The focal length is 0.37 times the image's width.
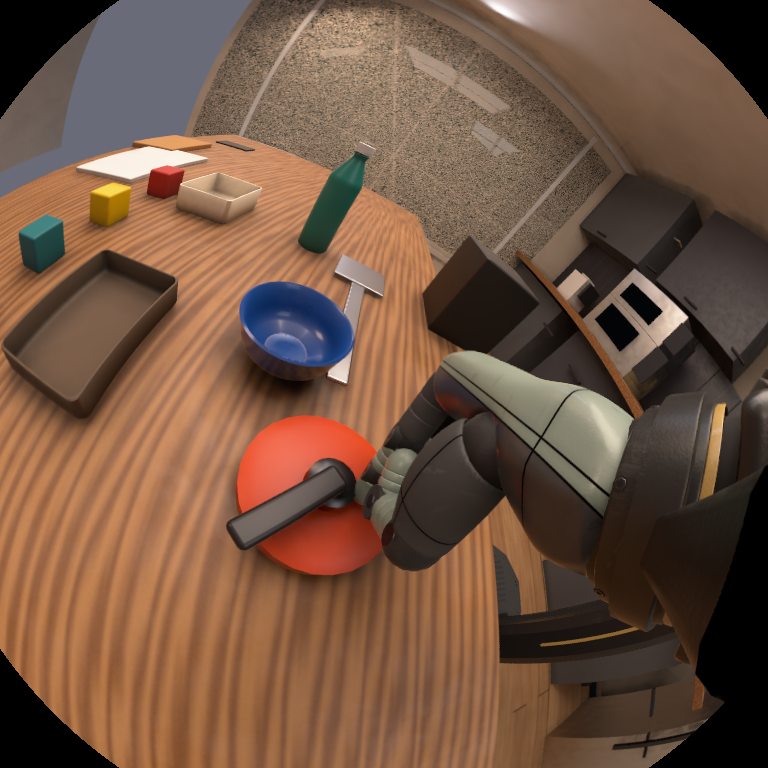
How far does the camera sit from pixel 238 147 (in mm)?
666

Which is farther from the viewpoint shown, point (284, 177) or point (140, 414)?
point (284, 177)

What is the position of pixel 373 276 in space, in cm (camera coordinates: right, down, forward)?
(-1.8, -18.7, 46.5)

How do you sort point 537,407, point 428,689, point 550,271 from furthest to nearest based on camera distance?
point 550,271 > point 428,689 > point 537,407

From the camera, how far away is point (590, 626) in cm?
30.3

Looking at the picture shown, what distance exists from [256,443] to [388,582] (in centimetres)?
14.8

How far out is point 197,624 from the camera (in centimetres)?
9.9

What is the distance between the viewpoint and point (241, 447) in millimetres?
192

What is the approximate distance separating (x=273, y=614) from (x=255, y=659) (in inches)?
1.46

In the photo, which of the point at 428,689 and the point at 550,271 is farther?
the point at 550,271

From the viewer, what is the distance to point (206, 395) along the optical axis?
0.198 m

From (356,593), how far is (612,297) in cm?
214.4

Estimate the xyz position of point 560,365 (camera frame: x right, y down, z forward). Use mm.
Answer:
(1291, -135, 1777)

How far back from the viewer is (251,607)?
12.6 centimetres

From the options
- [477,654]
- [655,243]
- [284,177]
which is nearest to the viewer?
[477,654]

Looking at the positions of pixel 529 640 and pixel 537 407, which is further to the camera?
pixel 529 640

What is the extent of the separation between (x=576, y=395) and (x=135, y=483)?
0.239 metres

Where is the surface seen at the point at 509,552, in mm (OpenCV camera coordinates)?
(672, 902, 1214)

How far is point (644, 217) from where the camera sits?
1.390m

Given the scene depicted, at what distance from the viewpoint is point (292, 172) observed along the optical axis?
718 mm

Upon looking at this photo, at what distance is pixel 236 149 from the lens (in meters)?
0.661

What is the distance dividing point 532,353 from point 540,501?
2.549 meters

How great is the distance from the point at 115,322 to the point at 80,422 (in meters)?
0.103
